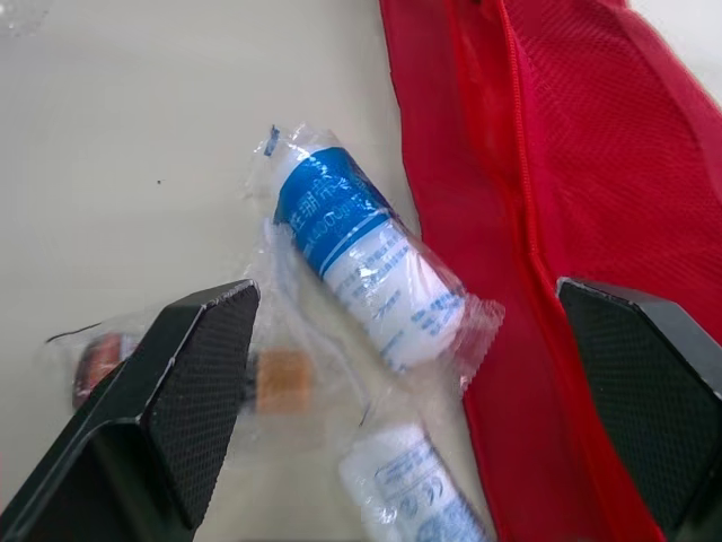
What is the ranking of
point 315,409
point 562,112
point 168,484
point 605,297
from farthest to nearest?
1. point 562,112
2. point 315,409
3. point 605,297
4. point 168,484

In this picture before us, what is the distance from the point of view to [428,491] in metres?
0.124

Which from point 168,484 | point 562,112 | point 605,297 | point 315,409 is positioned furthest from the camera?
point 562,112

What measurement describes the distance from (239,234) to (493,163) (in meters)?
0.105

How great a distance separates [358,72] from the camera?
21.1cm

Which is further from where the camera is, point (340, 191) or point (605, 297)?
point (340, 191)

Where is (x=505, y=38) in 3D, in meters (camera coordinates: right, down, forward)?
(0.067, -0.109, 0.203)

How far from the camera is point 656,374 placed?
6.8 centimetres

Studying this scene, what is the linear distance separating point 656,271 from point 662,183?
47 mm

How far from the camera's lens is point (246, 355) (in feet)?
0.314

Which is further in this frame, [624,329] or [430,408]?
[430,408]

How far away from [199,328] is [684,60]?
0.304 meters

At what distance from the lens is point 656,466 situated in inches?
2.73

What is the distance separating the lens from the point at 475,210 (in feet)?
0.571

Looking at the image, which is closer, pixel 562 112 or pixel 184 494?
pixel 184 494

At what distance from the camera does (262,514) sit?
126 millimetres

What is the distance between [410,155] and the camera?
189mm

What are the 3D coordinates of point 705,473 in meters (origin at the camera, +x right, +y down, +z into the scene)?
(0.048, 0.028, 0.060)

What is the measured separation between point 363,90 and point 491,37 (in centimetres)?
6.7

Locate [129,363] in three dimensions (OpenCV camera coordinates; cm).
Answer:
(-3.4, 1.3, 6.5)

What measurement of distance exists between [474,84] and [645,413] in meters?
0.168

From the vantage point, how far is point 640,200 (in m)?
0.184

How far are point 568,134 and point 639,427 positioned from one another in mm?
158
